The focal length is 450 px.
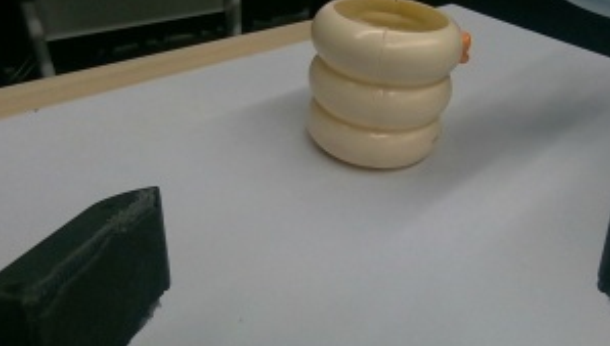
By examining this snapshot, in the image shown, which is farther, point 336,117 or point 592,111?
point 592,111

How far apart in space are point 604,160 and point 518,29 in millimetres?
364

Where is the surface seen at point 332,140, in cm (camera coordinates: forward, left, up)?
(31.1, -2.0, 2.3)

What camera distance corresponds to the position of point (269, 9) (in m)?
2.42

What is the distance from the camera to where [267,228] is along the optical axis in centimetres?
26.4

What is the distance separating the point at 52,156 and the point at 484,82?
0.41 meters

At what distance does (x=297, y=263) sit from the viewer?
24.3cm

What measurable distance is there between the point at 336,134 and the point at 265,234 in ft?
0.29

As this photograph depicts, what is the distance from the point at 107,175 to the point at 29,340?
0.26 metres

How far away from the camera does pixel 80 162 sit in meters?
0.30

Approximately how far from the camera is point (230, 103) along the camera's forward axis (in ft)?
1.26

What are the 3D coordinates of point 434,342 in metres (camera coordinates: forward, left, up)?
(0.207, -0.062, -0.081)

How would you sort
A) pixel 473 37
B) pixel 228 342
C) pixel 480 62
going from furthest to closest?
pixel 473 37
pixel 480 62
pixel 228 342

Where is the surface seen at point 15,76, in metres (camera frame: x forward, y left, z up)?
(1.665, 1.022, 0.342)

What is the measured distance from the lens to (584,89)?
1.577ft

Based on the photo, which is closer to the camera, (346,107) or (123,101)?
(346,107)

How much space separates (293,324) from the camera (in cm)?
21.1

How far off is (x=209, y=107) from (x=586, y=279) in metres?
0.30

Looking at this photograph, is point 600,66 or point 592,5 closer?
point 592,5

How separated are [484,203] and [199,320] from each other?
0.20m

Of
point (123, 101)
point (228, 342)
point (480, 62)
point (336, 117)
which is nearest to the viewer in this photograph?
point (228, 342)

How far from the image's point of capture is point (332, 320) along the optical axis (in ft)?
0.70

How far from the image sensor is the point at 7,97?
15.94 inches
